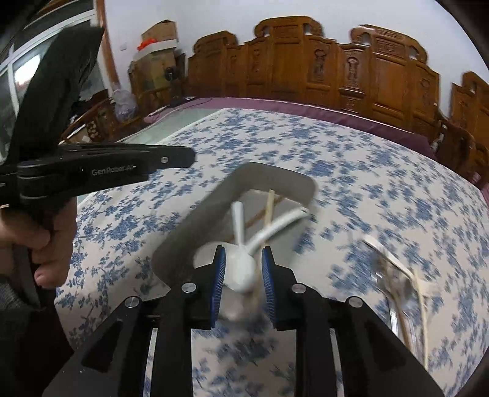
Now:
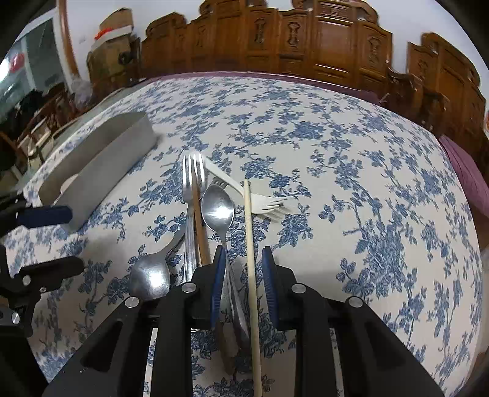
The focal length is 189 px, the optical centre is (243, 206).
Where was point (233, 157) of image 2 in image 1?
[394, 243]
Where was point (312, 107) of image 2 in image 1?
[414, 178]
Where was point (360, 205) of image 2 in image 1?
[457, 277]
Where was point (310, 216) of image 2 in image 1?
[441, 290]
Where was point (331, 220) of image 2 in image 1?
[448, 291]
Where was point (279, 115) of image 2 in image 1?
[400, 190]
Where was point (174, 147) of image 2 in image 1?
[337, 224]
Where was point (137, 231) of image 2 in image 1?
hidden
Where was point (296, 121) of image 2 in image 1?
[414, 198]
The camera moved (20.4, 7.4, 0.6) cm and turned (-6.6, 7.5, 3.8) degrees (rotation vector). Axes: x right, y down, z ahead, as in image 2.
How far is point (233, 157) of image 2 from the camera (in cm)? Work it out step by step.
Match in image 1: (394, 243)
Lens distortion: too large to triangulate
Depth ≈ 22.8 cm
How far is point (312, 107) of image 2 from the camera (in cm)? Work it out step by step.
Match in image 1: (414, 178)
Lens distortion: too large to triangulate
Depth ≈ 32.2 cm
